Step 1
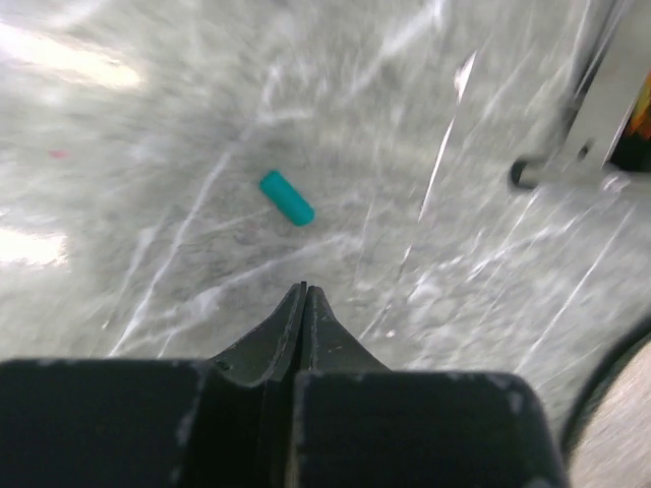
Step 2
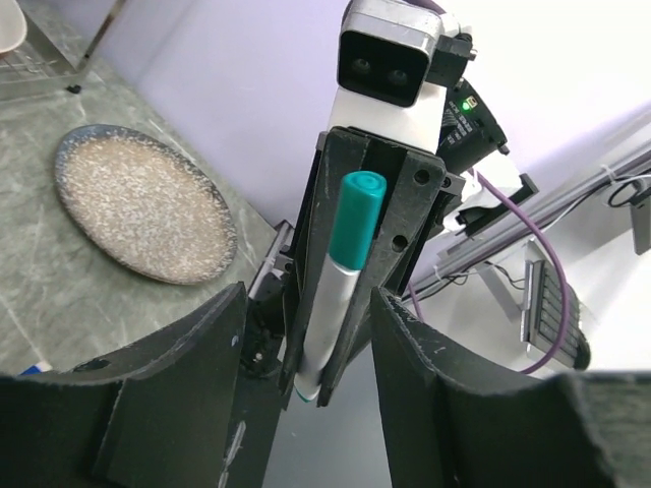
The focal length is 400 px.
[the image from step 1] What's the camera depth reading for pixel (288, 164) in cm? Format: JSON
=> {"result_cm": 20.0}
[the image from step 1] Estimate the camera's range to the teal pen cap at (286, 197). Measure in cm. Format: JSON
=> {"result_cm": 19.4}
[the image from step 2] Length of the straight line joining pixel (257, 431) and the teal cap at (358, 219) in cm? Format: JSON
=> {"result_cm": 44.5}
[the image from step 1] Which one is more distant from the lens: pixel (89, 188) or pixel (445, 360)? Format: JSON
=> {"result": "pixel (445, 360)"}
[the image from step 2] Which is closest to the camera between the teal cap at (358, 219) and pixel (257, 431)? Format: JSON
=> {"result": "teal cap at (358, 219)"}
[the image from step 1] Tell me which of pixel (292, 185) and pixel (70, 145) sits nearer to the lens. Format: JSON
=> {"result": "pixel (70, 145)"}
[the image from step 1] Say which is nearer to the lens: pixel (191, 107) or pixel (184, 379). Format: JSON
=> {"result": "pixel (184, 379)"}
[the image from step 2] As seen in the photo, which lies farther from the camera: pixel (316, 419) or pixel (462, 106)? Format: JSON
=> {"result": "pixel (316, 419)"}
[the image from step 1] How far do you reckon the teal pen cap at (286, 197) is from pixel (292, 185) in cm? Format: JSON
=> {"result_cm": 1.3}
